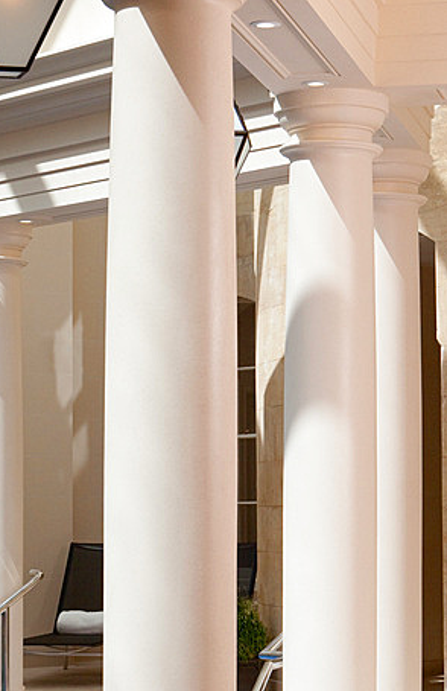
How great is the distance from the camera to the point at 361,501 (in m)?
7.50

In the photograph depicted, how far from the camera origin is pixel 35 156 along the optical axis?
11078 millimetres

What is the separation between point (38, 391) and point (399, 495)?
296 inches

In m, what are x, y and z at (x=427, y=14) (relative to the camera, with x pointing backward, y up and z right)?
(-7.73, 1.52, 0.95)

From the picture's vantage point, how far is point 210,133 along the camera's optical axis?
5228 millimetres

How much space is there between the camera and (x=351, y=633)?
24.2ft

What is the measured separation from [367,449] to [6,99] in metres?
3.99

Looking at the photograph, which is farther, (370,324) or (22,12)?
(370,324)

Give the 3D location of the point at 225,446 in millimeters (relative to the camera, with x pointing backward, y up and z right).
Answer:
(-5270, -323, 7)

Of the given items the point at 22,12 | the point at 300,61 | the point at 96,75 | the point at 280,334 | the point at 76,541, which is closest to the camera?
the point at 22,12

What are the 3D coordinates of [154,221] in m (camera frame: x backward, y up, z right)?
(-5.18, 0.38, -0.21)

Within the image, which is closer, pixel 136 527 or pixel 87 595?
pixel 136 527

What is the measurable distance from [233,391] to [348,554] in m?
2.25

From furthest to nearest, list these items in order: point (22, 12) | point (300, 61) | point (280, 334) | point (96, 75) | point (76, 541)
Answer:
1. point (76, 541)
2. point (280, 334)
3. point (96, 75)
4. point (300, 61)
5. point (22, 12)

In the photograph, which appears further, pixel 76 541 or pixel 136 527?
pixel 76 541

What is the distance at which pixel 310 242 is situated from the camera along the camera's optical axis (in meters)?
7.60

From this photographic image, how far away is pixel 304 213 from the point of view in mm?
7630

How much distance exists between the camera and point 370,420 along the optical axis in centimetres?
765

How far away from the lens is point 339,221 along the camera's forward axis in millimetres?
7579

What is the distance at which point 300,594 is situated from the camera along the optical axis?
744cm

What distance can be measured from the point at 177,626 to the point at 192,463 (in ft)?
1.66

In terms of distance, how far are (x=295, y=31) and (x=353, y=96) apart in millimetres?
1015

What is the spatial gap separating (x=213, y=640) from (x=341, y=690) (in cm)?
236
